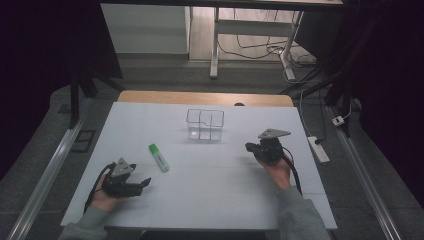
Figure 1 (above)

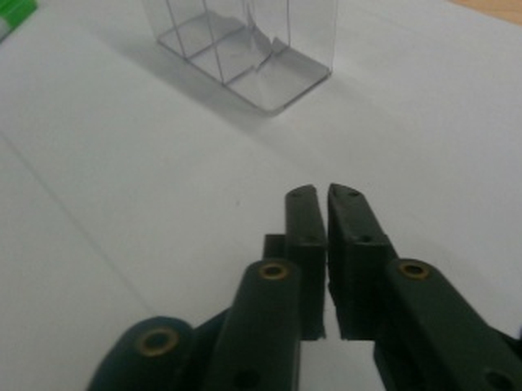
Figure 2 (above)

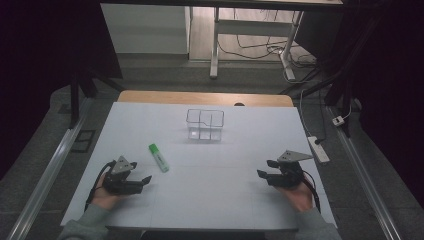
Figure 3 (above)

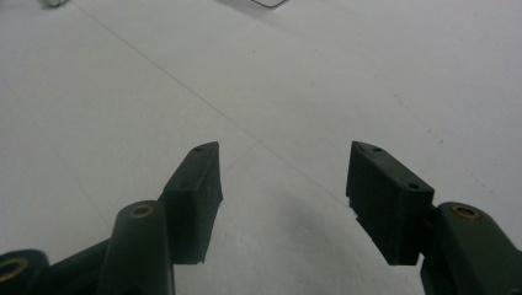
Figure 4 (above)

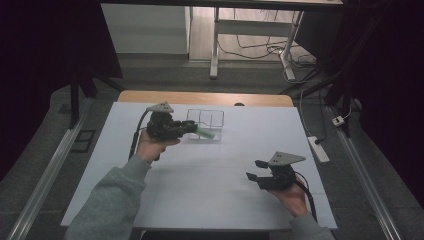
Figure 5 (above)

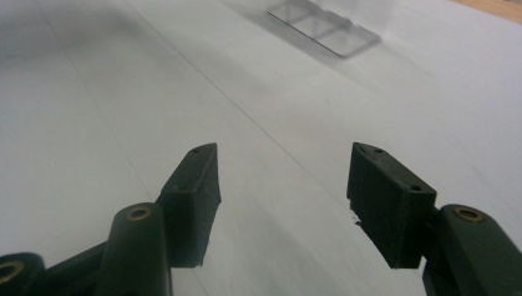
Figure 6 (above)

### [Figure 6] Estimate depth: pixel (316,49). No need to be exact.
The scene depth at pixel (316,49) is 11 inches.

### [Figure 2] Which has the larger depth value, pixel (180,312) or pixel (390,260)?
As for pixel (180,312) and pixel (390,260), the farther away is pixel (180,312).

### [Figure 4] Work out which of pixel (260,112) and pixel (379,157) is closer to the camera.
Between pixel (260,112) and pixel (379,157), the one that comes first in depth is pixel (379,157).

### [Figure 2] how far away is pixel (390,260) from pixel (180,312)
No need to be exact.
The estimated distance from pixel (390,260) to pixel (180,312) is 4 inches.

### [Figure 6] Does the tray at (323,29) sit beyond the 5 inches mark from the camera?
Yes.

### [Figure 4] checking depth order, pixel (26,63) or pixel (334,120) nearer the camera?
Between pixel (26,63) and pixel (334,120), the one more in the foreground is pixel (334,120).

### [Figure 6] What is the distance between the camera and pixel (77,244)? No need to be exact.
From where the picture was taken, pixel (77,244) is about 6 inches away.

